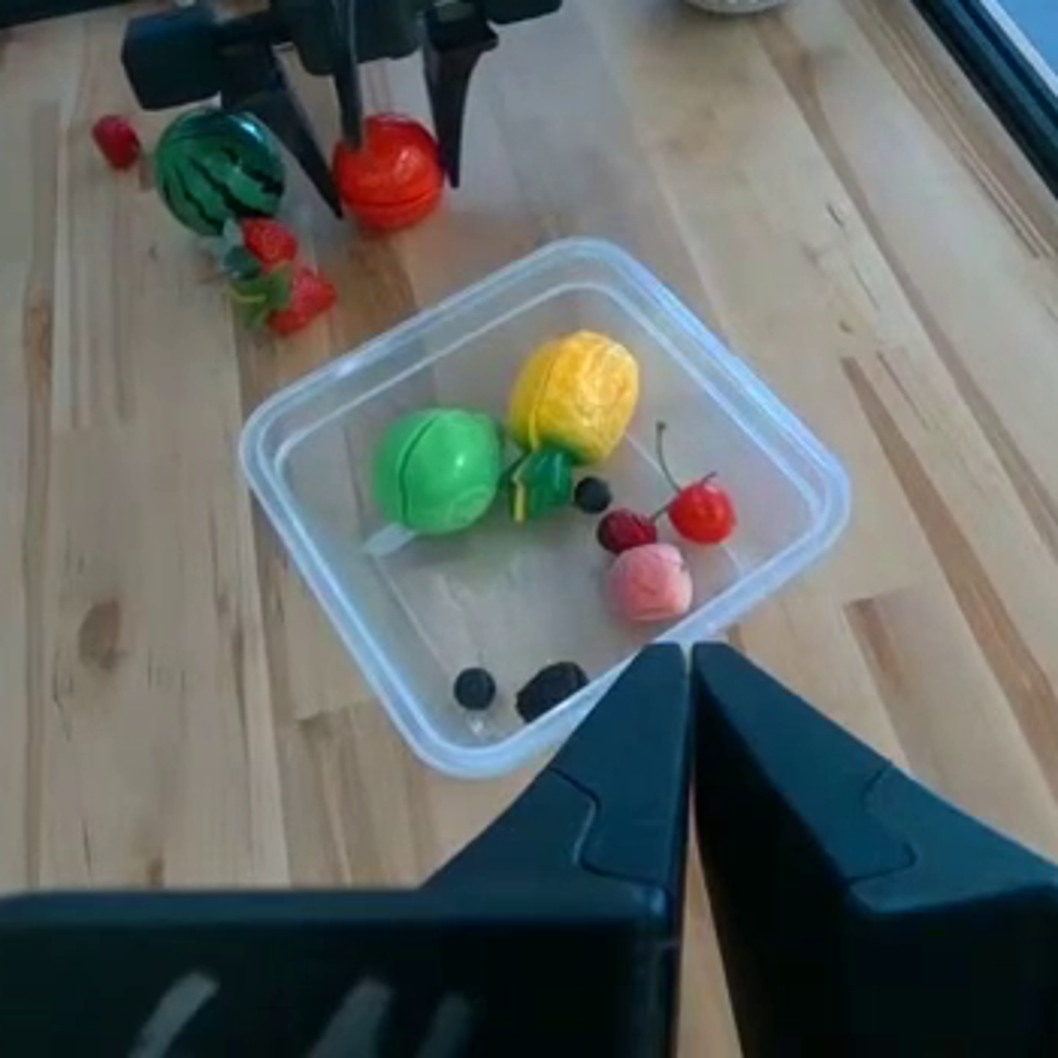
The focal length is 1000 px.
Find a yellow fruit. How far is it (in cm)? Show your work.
Location: (572, 397)
Edge pixels: (559, 448), (593, 332)
Size in pixels = sqrt((593 - 559)**2 + (448 - 332)**2) = 121 px
Real size ~ 5.0 cm
Distance from the camera = focal length * real size / size in pixels = 1000 * 5.0 / 121 = 41.3 cm
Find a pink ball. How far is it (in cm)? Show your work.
Location: (648, 572)
Edge pixels: (609, 583), (690, 583)
Size in pixels = 690 - 609 = 81 px
Real size ~ 3.1 cm
Distance from the camera = focal length * real size / size in pixels = 1000 * 3.1 / 81 = 38.3 cm
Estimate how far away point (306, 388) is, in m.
0.44
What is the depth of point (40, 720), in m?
0.38
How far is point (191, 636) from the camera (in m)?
0.39
